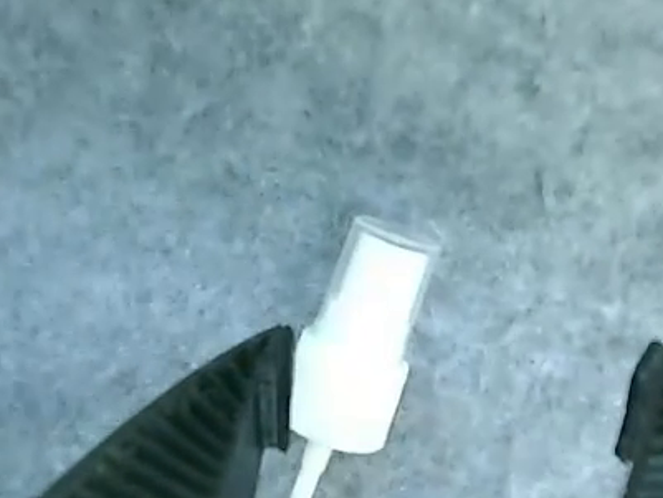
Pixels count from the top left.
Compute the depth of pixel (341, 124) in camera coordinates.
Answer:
around 0.15 m
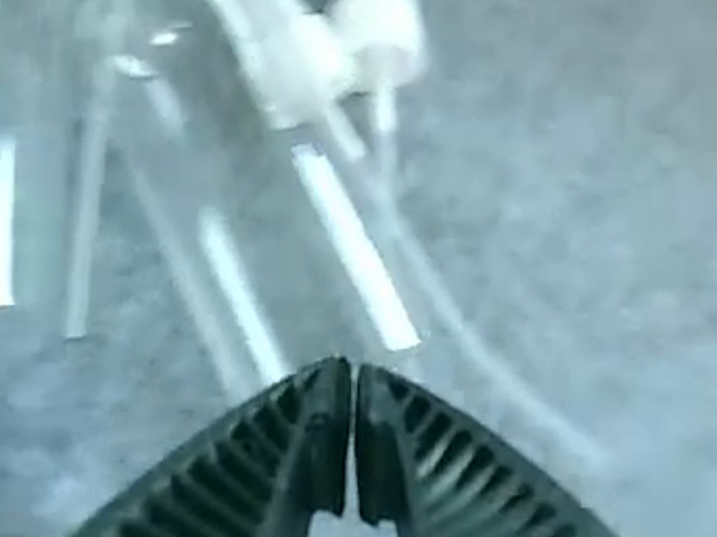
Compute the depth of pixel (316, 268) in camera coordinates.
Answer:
around 0.22 m
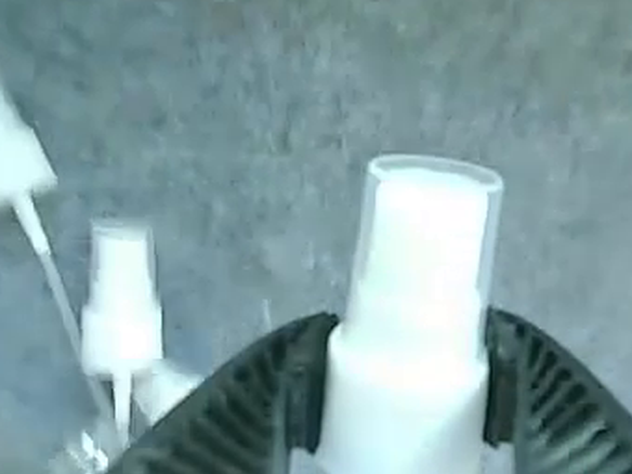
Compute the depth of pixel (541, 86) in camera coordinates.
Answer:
around 0.27 m
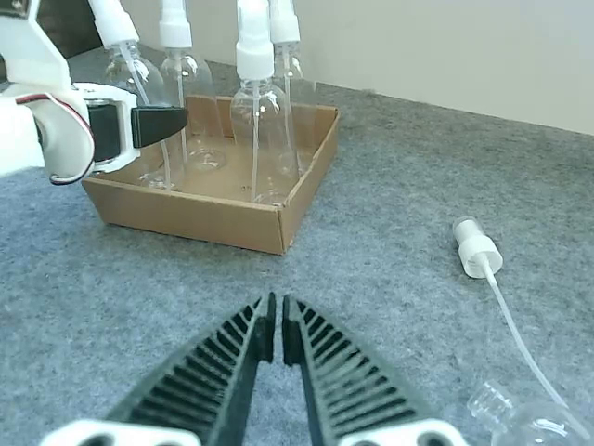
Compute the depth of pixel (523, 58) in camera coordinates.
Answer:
around 0.38 m
